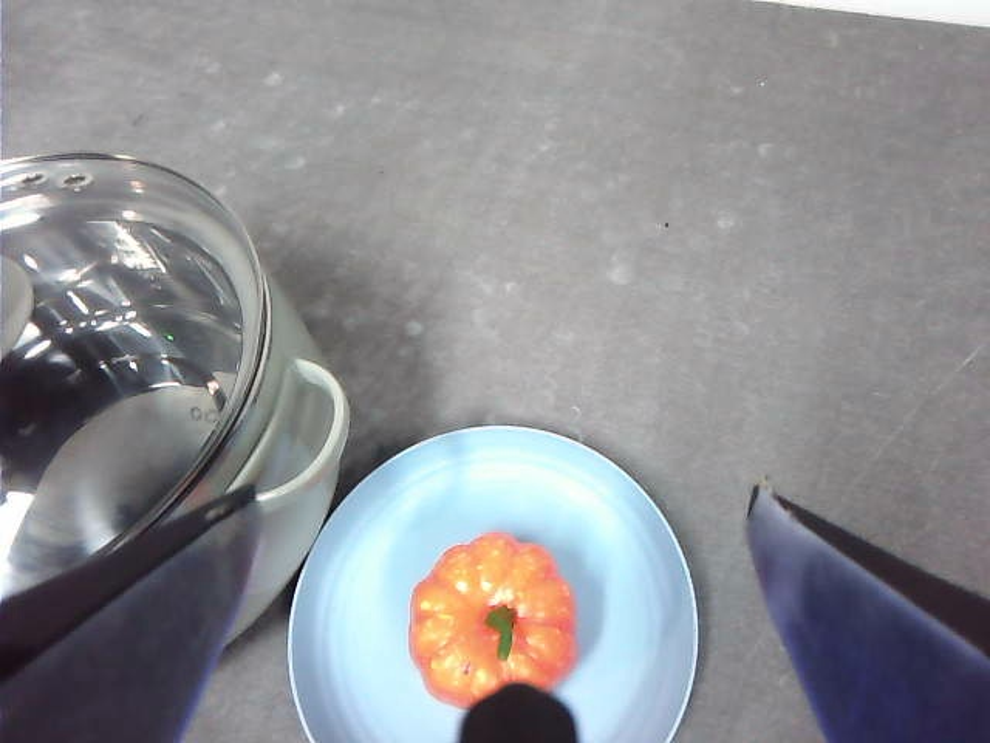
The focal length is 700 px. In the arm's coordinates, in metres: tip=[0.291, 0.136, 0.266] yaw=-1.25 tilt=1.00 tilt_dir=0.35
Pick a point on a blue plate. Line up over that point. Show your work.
Blue plate: at (619, 542)
Where the gripper would land: (521, 712)
Gap right in the image ~ 0.052 m
Gap up in the image ~ 0.086 m
Image right, in the arm's axes = (cos(yaw), sin(yaw)) = (cos(-1.25), sin(-1.25)) = (0.315, -0.949)
Image up, in the arm's axes = (-sin(yaw), cos(yaw)) = (0.949, 0.315)
Move = gap right * image right + gap up * image up = 0.052 * (0.315, -0.949) + 0.086 * (0.949, 0.315) = (0.098, -0.022) m
Goal = tip + move = (0.291, 0.136) + (0.098, -0.022) = (0.389, 0.114) m
Distance to move = sqrt(0.098**2 + (-0.022)**2) = 0.100 m
Lined up to begin with (within 0.02 m)? 0.100 >= 0.02, so no
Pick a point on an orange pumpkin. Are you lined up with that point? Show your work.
Orange pumpkin: at (492, 616)
Where the gripper would land: (521, 712)
Gap right in the image ~ -0.012 m
Gap up in the image ~ 0.033 m
Image right, in the arm's axes = (cos(yaw), sin(yaw)) = (cos(-1.25), sin(-1.25)) = (0.315, -0.949)
Image up, in the arm's axes = (-sin(yaw), cos(yaw)) = (0.949, 0.315)
Move = gap right * image right + gap up * image up = -0.012 * (0.315, -0.949) + 0.033 * (0.949, 0.315) = (0.028, 0.022) m
Goal = tip + move = (0.291, 0.136) + (0.028, 0.022) = (0.319, 0.158) m
Distance to move = sqrt(0.028**2 + 0.022**2) = 0.036 m
Lined up (within 0.02 m)? 0.036 >= 0.02, so no
